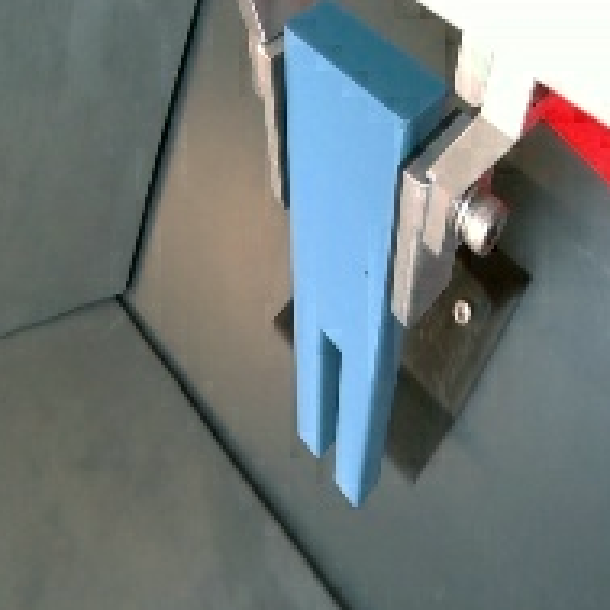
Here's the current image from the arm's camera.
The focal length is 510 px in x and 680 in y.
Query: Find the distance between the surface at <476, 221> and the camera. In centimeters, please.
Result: ~10.4 cm
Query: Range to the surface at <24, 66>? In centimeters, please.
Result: ~40.1 cm
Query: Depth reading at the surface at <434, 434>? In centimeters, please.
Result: ~29.6 cm
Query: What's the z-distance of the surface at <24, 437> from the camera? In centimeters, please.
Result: ~45.3 cm
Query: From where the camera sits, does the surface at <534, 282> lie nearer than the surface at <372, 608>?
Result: yes
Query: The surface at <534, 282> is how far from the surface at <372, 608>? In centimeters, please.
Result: ~21.2 cm
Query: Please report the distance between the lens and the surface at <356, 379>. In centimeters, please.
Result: ~16.9 cm
